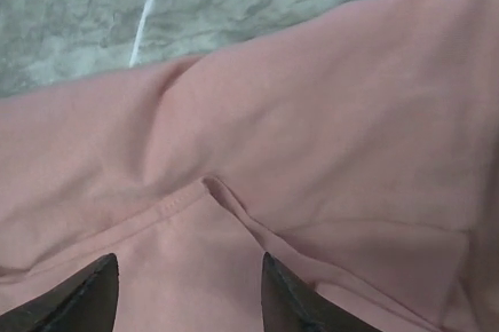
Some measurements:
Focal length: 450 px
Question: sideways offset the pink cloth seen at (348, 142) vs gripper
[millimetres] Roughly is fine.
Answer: right: 65

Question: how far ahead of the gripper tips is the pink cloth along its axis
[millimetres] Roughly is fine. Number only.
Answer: 61

